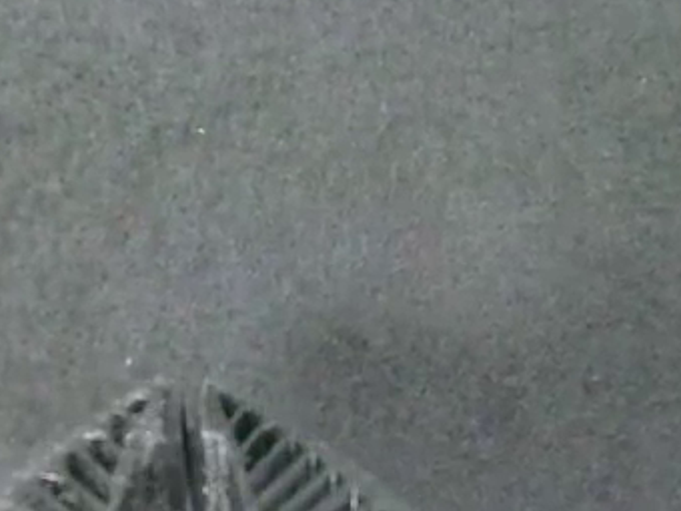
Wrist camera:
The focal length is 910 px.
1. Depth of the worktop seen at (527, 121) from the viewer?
6.7 inches
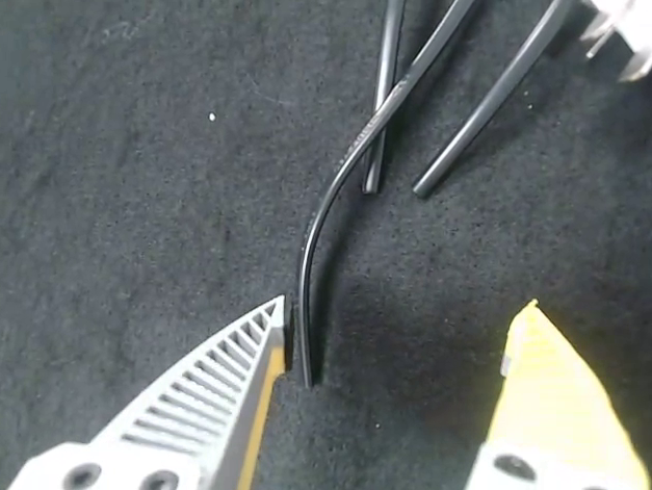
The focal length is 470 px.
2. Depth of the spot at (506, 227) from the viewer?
5.1 inches
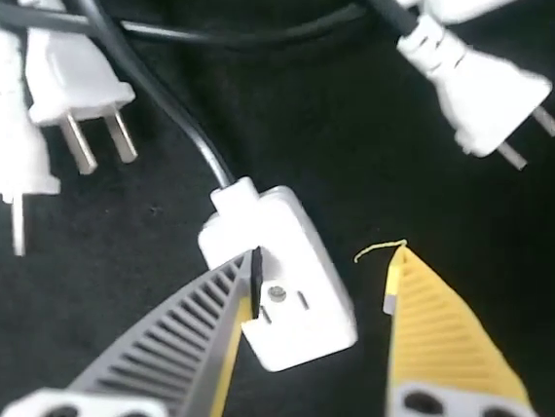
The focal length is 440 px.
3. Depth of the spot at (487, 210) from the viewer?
4.8 inches
